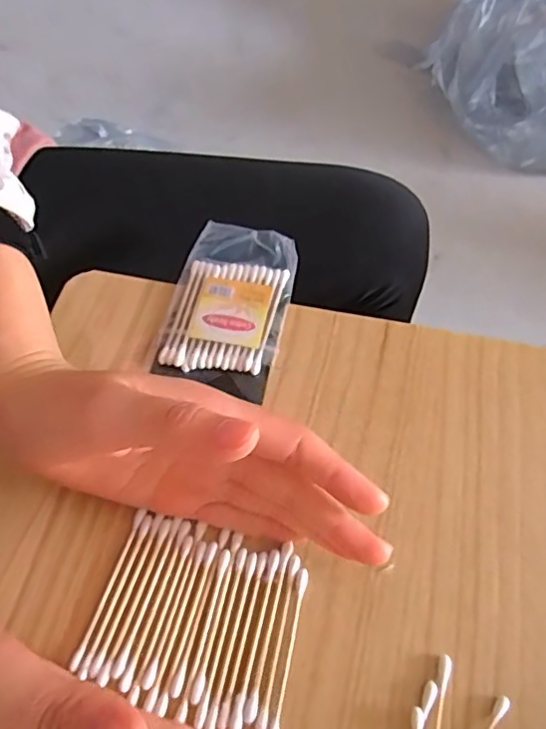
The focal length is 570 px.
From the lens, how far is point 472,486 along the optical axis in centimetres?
27.6

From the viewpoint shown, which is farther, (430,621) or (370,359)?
(370,359)

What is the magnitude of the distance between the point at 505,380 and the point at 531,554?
95 mm

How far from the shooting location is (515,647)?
0.782 feet

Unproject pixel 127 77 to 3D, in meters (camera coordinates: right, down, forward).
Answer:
(-0.309, -0.615, 1.271)

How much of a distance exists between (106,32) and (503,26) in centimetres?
86.5

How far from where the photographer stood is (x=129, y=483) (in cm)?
25.5

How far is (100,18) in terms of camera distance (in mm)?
1347

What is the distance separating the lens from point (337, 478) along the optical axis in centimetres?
22.2

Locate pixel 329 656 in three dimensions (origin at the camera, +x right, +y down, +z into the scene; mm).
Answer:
(24, 125, 238)

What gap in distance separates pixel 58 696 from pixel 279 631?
105 millimetres

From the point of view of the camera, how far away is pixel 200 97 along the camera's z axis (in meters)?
1.341

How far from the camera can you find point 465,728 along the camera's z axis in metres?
0.222

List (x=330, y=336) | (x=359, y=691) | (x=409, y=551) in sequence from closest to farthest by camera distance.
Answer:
(x=359, y=691)
(x=409, y=551)
(x=330, y=336)

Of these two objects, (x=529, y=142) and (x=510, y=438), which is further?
(x=529, y=142)

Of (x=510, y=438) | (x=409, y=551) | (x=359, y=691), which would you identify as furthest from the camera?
(x=510, y=438)

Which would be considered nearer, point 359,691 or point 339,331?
point 359,691

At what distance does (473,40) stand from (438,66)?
0.272 ft

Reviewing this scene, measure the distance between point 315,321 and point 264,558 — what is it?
13.7 centimetres

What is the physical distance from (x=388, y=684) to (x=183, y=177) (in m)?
0.360

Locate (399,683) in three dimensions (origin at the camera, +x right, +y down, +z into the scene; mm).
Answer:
(53, 134, 231)

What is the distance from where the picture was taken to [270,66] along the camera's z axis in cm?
143.0

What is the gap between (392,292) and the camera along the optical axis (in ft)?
1.512
